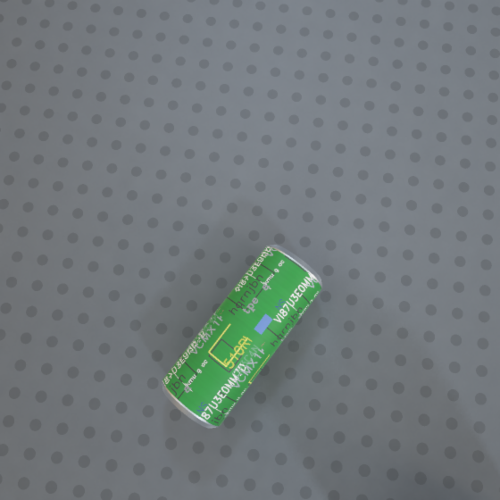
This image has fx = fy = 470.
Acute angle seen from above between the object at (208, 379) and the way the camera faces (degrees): 39
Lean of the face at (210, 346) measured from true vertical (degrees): 62
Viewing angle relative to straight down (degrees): 10
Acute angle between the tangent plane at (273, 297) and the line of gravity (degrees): 86
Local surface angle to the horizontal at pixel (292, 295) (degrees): 26
